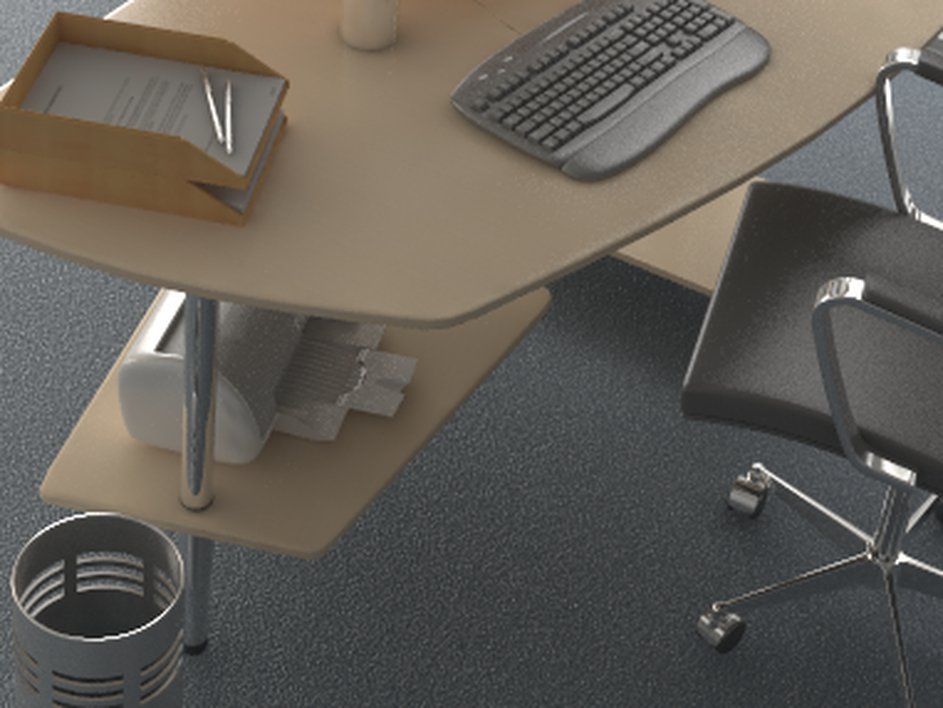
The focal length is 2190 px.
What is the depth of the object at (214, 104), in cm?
272.2
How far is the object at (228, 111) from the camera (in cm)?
270.6
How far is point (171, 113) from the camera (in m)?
2.715
